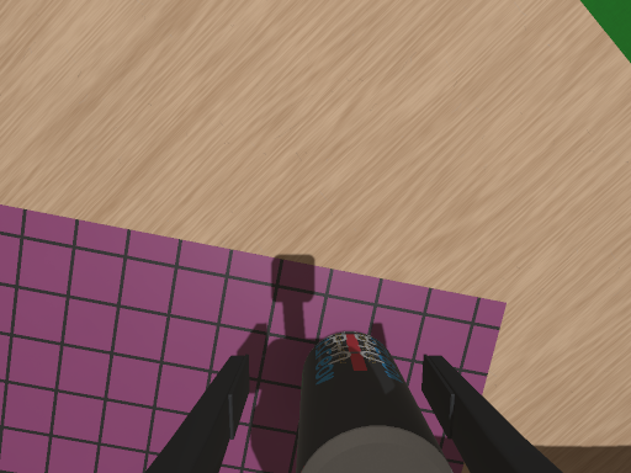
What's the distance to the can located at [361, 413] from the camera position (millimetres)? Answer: 142 millimetres
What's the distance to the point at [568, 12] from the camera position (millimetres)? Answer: 216 millimetres
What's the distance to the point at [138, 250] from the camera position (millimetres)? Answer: 230 millimetres
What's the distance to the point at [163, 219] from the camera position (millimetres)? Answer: 228 millimetres
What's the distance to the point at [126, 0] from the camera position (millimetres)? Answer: 213 millimetres
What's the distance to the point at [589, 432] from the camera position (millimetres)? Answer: 248 millimetres
